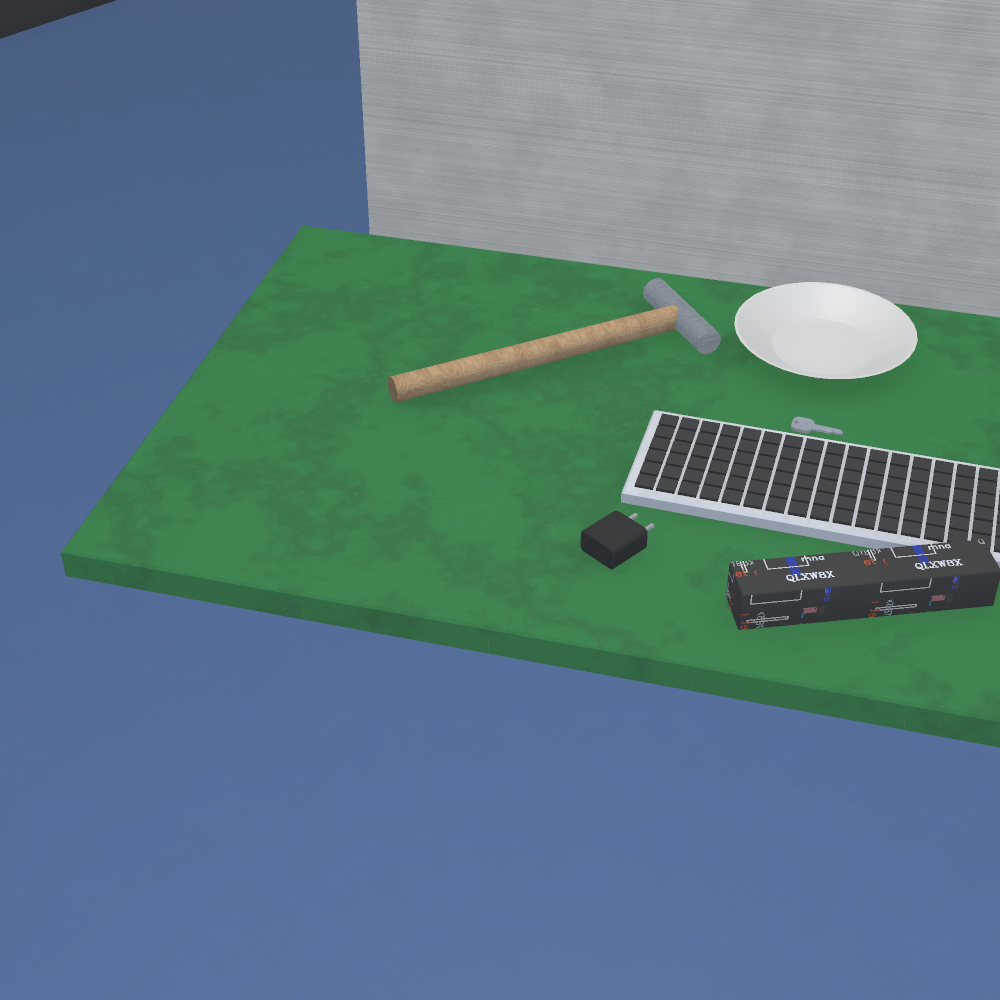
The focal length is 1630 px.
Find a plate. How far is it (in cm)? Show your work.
Position in the image: (825, 330)
Opposite edges: (736, 330), (915, 330)
Apparent span = 915 - 736 = 179 px
Physical span ≈ 17.5 cm
Distance = focal length · physical span / apparent span = 1630 · 17.5 / 179 = 159.4 cm
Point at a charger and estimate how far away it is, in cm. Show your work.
Position in the image: (614, 539)
Opposite edges: (589, 555), (638, 523)
Apparent span = √((638 - 589)² + (555 - 523)²) = 59 px
Physical span ≈ 4.9 cm
Distance = focal length · physical span / apparent span = 1630 · 4.9 / 59 = 135.4 cm
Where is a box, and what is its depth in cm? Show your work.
Position in the image: (861, 584)
Opposite edges: (860, 550), (866, 617)
Apparent span = √((866 - 860)² + (617 - 550)²) = 67 px
Physical span ≈ 5.4 cm
Distance = focal length · physical span / apparent span = 1630 · 5.4 / 67 = 131.4 cm
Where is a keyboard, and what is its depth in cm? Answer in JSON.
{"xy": [812, 485], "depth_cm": 141.2}
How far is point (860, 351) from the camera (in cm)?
160.2
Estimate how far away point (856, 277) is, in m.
1.95
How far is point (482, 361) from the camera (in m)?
1.55
